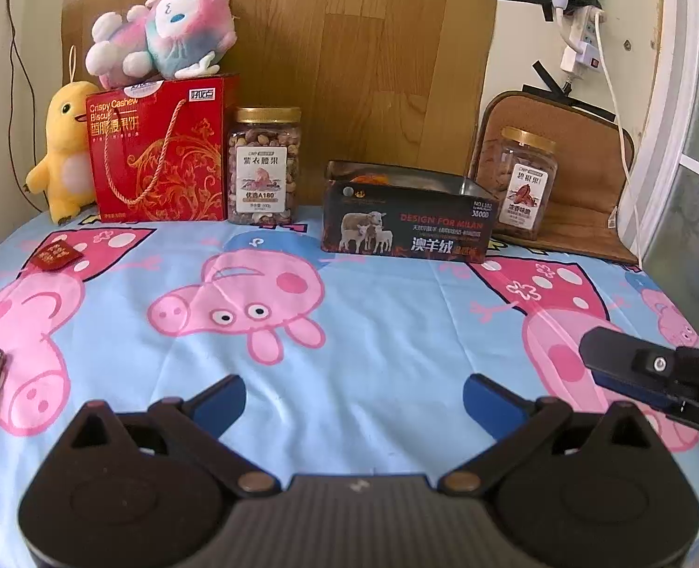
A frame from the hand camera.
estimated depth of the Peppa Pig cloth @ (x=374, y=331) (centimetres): 27.8
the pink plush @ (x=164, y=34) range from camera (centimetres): 29.5
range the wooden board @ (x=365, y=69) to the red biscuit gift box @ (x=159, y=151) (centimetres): 31.1
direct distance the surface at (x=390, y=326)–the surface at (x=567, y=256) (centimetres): 34.5
